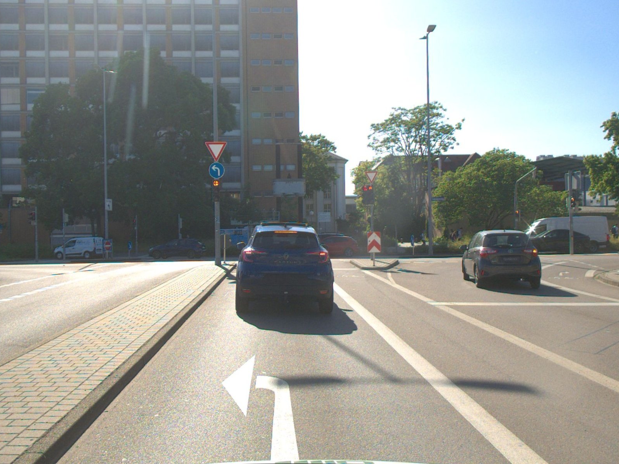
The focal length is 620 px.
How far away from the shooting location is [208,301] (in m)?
13.1

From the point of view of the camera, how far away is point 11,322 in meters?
10.5

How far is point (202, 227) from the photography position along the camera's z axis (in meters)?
69.0

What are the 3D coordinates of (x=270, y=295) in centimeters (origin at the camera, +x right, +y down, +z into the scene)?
(-67, 103, 1066)

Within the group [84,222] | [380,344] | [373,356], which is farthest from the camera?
[84,222]

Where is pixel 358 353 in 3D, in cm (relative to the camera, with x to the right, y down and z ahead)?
(60, 145, 784)

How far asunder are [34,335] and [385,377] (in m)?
5.35

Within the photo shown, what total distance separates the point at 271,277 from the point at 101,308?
365 cm

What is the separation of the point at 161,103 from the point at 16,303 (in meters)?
50.5

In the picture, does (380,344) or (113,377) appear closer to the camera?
(113,377)

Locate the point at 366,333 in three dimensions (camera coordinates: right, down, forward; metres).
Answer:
(0.85, 1.43, 9.29)

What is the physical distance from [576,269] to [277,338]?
56.6 ft

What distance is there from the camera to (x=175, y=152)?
62012mm

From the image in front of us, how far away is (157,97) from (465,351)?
5749cm

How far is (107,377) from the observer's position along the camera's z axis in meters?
5.80

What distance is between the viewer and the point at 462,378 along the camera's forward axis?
6529 mm

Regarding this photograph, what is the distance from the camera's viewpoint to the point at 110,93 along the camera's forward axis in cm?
6980

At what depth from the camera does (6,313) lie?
11812mm

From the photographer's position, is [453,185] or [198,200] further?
[198,200]

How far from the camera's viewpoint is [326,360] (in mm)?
7289

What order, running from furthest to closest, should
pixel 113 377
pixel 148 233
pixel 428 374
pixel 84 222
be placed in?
pixel 84 222
pixel 148 233
pixel 428 374
pixel 113 377

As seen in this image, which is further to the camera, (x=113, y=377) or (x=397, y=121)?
(x=397, y=121)

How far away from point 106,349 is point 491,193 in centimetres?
4873
